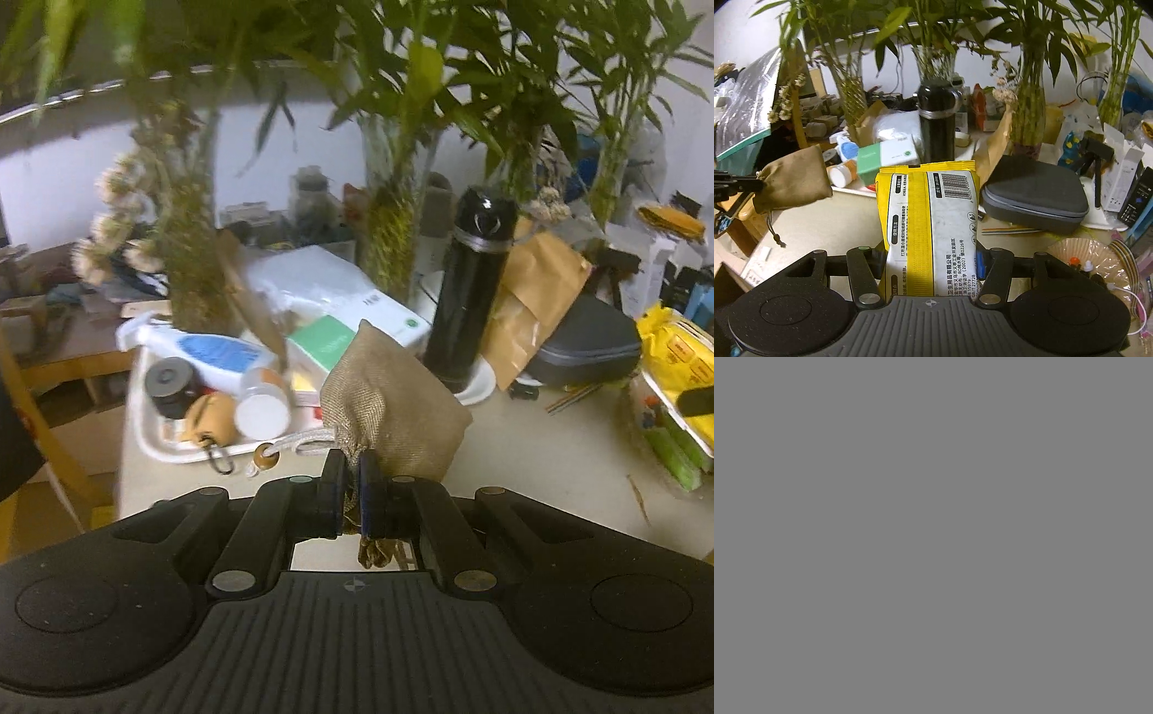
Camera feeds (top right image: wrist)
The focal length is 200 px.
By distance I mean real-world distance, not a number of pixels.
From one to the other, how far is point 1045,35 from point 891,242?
1.420 ft

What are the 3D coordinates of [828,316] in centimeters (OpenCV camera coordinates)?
(-2.9, 3.5, 4.5)

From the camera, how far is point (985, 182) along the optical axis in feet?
1.18

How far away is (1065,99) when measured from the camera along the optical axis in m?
0.72

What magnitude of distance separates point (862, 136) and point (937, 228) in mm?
480

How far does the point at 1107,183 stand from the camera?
0.34m

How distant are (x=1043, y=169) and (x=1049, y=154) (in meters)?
0.19

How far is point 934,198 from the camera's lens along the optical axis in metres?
0.12

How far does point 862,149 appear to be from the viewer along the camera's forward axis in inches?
17.71

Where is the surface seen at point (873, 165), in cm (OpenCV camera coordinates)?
(-11.8, -5.3, 41.2)

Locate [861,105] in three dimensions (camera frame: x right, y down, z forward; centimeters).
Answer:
(-20.0, -24.7, 53.4)

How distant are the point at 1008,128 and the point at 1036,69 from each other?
210mm

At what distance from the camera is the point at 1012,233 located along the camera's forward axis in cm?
36.3

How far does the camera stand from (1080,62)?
0.59m

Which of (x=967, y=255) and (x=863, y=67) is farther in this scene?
(x=863, y=67)

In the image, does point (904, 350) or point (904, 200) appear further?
point (904, 200)

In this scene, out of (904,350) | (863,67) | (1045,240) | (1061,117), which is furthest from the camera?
(863,67)

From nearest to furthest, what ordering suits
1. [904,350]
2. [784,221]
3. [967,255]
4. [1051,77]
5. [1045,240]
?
[904,350]
[967,255]
[1045,240]
[784,221]
[1051,77]

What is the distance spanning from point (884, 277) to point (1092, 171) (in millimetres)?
574

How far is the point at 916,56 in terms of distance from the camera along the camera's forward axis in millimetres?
382

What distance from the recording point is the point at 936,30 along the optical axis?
0.30 meters

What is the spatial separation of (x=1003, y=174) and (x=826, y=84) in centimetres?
124.7
